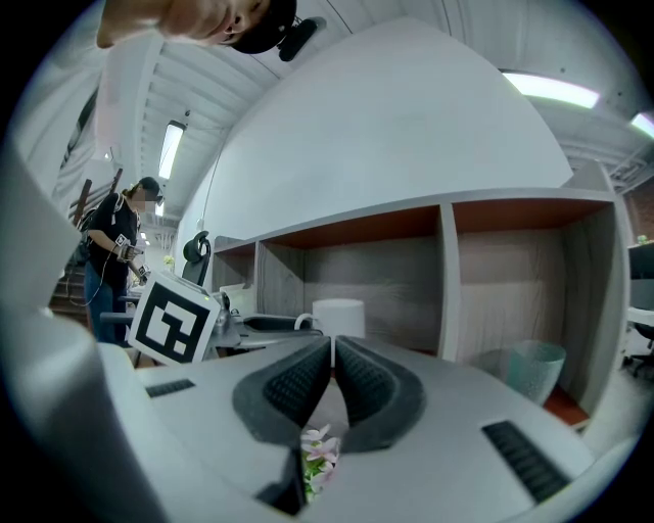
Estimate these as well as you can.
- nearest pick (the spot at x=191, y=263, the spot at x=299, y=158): the spot at x=299, y=158
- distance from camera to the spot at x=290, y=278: 35.0 cm
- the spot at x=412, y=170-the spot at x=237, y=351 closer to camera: the spot at x=237, y=351
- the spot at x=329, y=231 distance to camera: 23.5 cm
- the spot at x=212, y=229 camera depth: 91.8 cm
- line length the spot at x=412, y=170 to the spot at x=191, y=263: 117.5 cm
